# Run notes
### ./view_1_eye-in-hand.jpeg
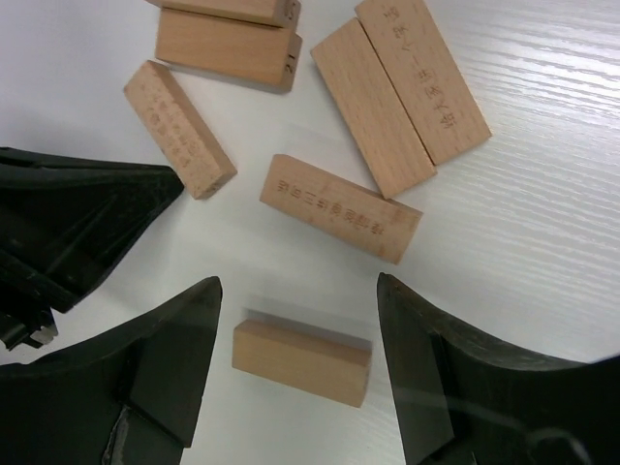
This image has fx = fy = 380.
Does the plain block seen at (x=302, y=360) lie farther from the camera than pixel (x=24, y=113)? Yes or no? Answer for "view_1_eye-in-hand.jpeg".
No.
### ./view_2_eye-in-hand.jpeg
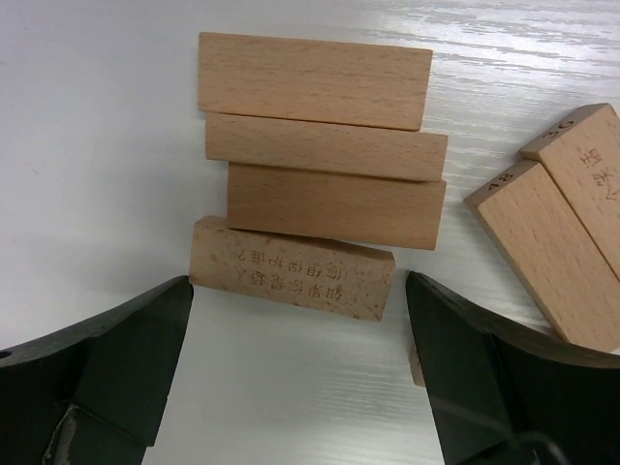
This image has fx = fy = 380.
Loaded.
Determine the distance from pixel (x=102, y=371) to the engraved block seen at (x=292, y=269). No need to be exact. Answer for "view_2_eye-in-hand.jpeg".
Roughly 71 millimetres.
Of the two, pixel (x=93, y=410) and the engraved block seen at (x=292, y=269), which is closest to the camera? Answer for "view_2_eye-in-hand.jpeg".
Pixel (x=93, y=410).
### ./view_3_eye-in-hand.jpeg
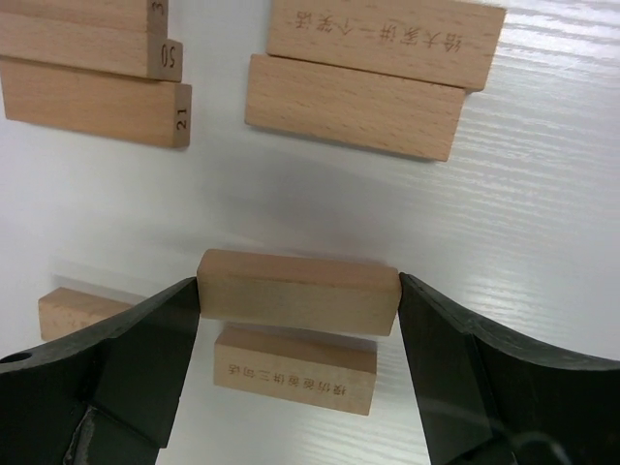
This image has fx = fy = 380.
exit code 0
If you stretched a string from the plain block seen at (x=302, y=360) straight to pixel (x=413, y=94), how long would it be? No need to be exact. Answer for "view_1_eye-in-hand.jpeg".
Roughly 138 millimetres.
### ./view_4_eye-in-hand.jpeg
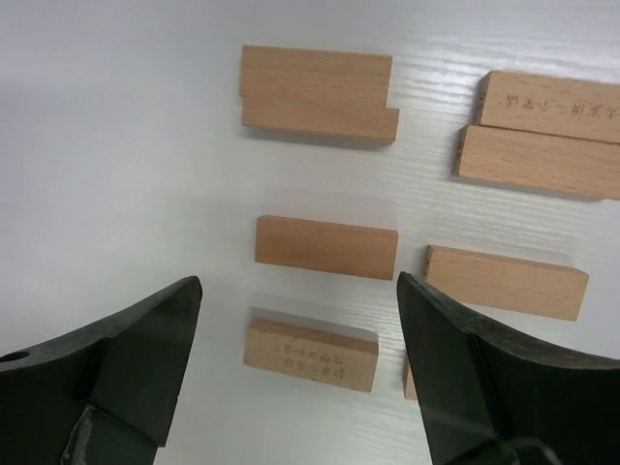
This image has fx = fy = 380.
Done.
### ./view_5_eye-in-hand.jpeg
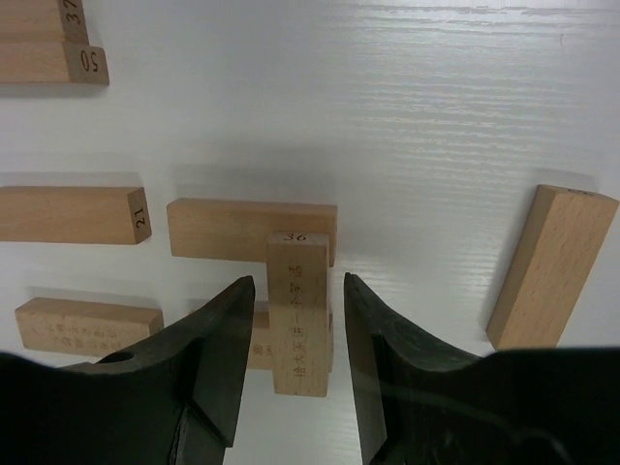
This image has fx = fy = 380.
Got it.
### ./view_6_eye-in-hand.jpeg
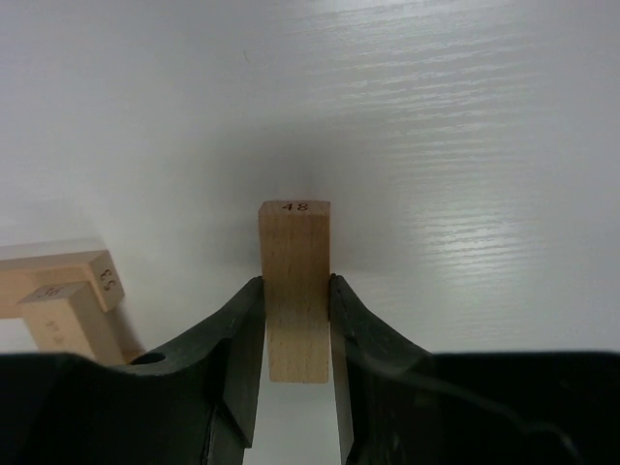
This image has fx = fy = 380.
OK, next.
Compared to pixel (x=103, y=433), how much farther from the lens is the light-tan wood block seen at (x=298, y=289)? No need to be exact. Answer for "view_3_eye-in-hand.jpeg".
Roughly 59 millimetres.
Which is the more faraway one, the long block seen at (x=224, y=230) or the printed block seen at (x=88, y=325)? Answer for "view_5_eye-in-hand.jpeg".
The printed block.
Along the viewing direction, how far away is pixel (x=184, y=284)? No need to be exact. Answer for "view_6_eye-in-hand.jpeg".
Roughly 176 millimetres.
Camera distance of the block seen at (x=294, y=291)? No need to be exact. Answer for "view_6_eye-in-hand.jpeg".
Roughly 139 millimetres.
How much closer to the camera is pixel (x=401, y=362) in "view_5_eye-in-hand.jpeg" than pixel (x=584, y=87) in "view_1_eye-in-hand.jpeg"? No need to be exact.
80 millimetres.
